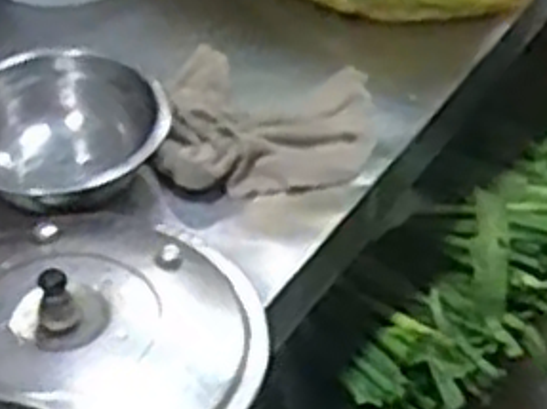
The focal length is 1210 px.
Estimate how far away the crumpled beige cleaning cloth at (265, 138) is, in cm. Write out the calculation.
Endpoints: (159, 147), (374, 147)
Actual span ≈ 17.5 cm
Span in the image = 374 - 159 = 215 px
Depth = focal length * actual span / span in the image = 1210 * 17.5 / 215 = 98.5 cm
